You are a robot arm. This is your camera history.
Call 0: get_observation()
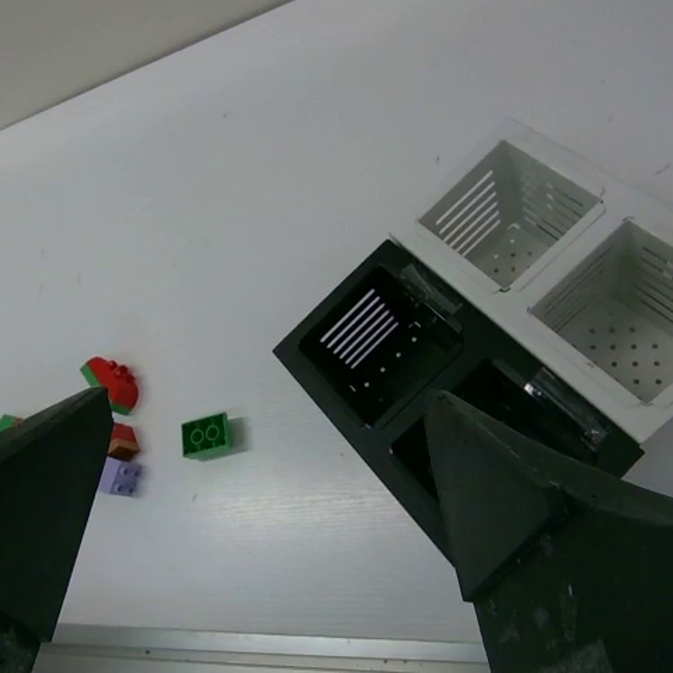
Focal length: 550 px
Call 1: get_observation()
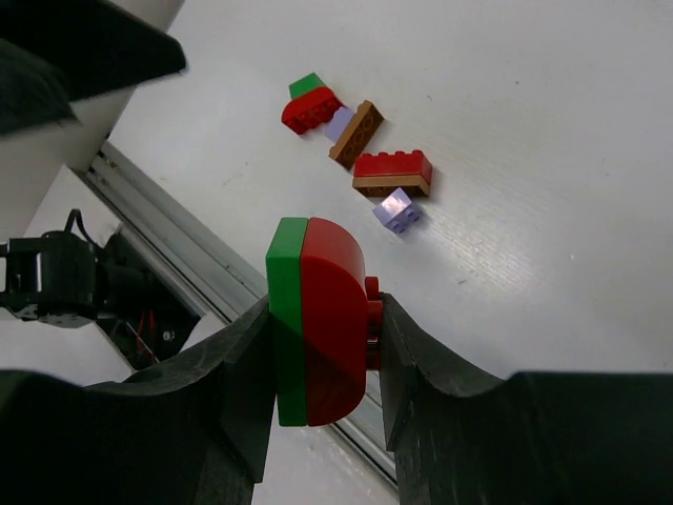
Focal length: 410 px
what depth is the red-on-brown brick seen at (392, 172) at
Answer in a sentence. Its depth is about 35.8cm.
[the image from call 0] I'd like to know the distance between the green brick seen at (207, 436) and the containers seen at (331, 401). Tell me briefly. Close to 19.6cm.
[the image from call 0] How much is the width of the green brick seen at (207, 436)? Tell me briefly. Somewhere near 3.3cm.
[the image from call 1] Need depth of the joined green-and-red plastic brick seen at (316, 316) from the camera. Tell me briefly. 11.9cm, roughly.
